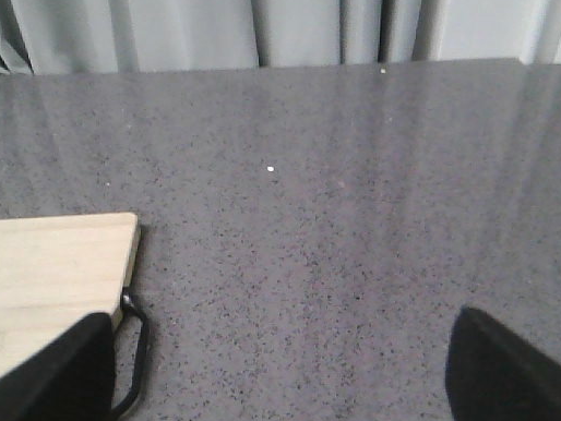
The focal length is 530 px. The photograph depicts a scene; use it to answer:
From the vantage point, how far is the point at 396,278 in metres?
0.399

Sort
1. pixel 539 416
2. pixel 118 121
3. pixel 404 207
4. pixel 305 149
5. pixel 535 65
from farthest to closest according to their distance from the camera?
1. pixel 535 65
2. pixel 118 121
3. pixel 305 149
4. pixel 404 207
5. pixel 539 416

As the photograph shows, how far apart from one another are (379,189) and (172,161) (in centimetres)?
20.4

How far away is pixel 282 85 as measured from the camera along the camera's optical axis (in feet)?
2.179

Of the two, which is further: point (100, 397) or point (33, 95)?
point (33, 95)

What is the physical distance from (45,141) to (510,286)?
0.467m

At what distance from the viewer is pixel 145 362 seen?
0.347 metres

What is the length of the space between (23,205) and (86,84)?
24.8cm

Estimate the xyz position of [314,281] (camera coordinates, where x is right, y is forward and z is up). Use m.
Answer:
(0.026, 0.399, -0.053)

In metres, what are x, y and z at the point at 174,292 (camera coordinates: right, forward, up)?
(-0.078, 0.392, -0.060)

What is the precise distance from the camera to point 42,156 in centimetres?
54.2

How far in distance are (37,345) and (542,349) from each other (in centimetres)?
32.1

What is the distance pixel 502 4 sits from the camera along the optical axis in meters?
0.676

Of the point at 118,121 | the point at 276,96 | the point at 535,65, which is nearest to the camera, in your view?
the point at 118,121

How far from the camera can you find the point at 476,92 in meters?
0.638

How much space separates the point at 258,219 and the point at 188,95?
0.845 feet

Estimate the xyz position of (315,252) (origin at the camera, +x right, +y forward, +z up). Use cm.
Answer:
(2.8, 42.3, -3.3)

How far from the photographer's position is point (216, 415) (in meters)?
0.316

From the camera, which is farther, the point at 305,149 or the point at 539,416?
the point at 305,149

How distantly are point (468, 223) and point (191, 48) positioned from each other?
42.6 centimetres

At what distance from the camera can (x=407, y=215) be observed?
18.02 inches

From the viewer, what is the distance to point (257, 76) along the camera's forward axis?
0.686 m
